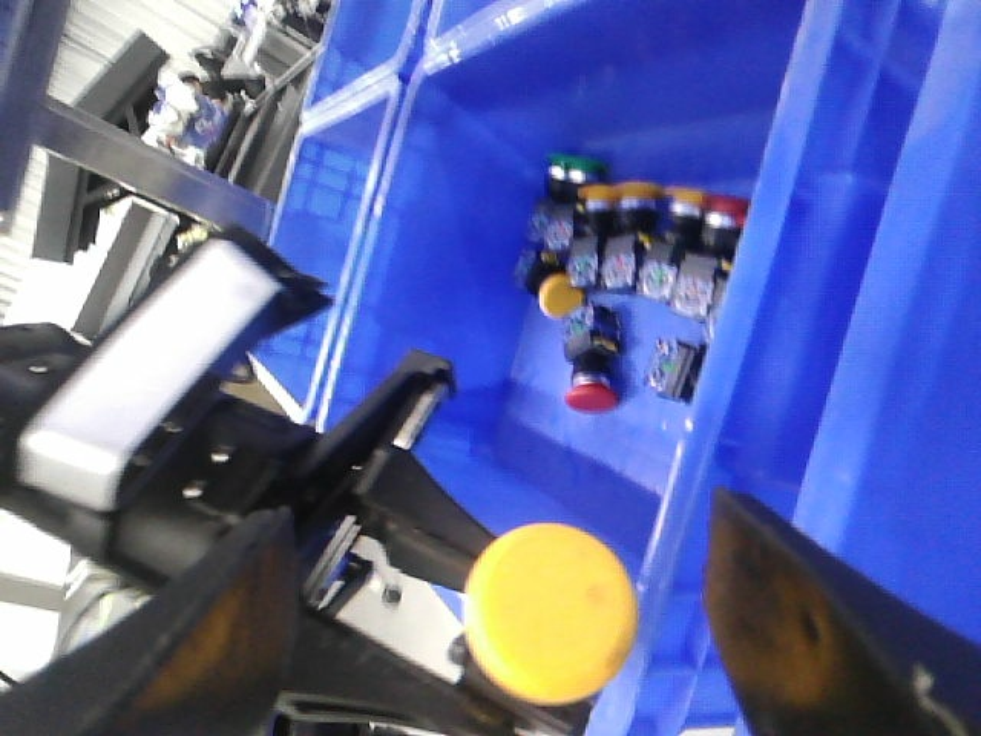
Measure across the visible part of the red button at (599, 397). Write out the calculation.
Real span ≈ 3.7 cm
Edges: (566, 397), (618, 397)
Span in pixels = 618 − 566 = 52 px
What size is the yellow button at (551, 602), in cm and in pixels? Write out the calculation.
Real span ≈ 3.8 cm
Edges: (551, 523), (551, 704)
Span in pixels = 704 − 523 = 181 px
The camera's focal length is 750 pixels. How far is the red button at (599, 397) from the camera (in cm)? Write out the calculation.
Depth = focal length × real span ÷ span in pixels = 750 × 3.7 ÷ 52 = 53.4 cm
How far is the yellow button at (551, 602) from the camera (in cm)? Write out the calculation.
Depth = focal length × real span ÷ span in pixels = 750 × 3.8 ÷ 181 = 15.7 cm
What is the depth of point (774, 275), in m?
0.234
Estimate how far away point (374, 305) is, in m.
0.624
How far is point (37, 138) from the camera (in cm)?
85.3
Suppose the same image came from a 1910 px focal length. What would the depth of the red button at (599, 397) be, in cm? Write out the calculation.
Depth = focal length × real span ÷ span in pixels = 1910 × 3.7 ÷ 52 = 135.9 cm
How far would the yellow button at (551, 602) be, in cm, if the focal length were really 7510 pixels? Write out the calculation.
Depth = focal length × real span ÷ span in pixels = 7510 × 3.8 ÷ 181 = 157.7 cm
